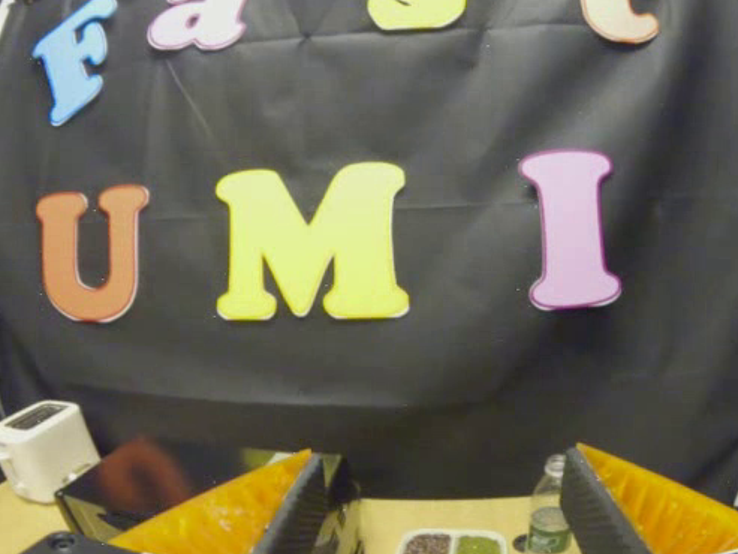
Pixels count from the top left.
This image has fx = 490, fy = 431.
Please tell me the depth of pixel <717, 96> as seen from the camera.
(a) 72.4 inches
(b) 42.9 inches
(c) 25.4 inches
c

What is the depth value of pixel <626, 135>?
(a) 27.0 inches
(b) 48.0 inches
a

Tell me the distance between the camera and pixel <729, 39>.
(a) 13.3 inches
(b) 24.5 inches
b

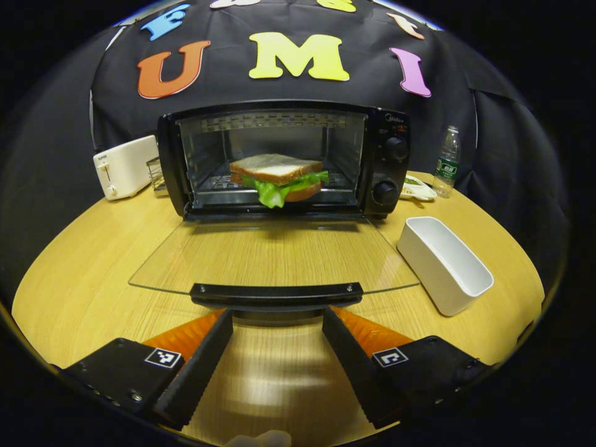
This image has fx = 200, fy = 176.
Please tell me the depth of pixel <356, 164> as seen from the camera.
(a) 10.0 inches
(b) 5.6 inches
(c) 3.1 inches
(d) 17.9 inches
a

What is the depth value of pixel <307, 162>?
(a) 10.0 inches
(b) 6.7 inches
a

Tell me the distance between the camera and pixel <157, 261>.
(a) 11.6 inches
(b) 7.9 inches
b

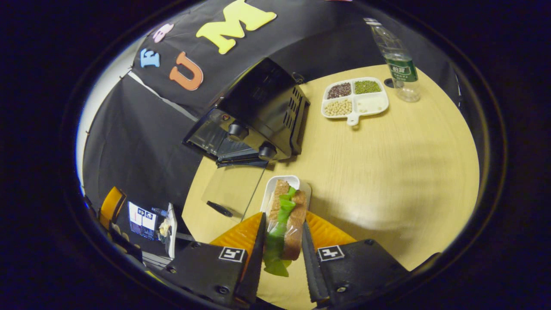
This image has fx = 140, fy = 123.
Please tell me the depth of pixel <347, 162> as seen from the camera.
(a) 31.6 inches
(b) 8.1 inches
(c) 16.0 inches
(d) 4.1 inches
b

What is the depth value of pixel <346, 239>?
(a) 3.0 inches
(b) 4.6 inches
a

Tell me the distance between the camera and pixel <369, 127>.
(a) 17.0 inches
(b) 7.9 inches
b

